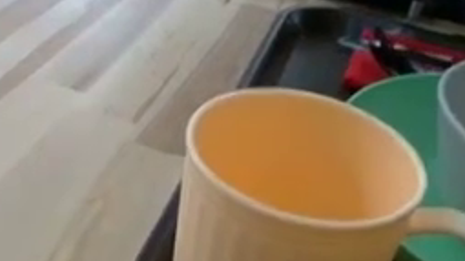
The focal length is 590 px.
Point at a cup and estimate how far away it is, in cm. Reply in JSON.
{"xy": [303, 185], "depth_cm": 25.7}
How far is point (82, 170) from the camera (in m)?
0.339
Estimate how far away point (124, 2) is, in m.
0.546
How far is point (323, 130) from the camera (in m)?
0.244
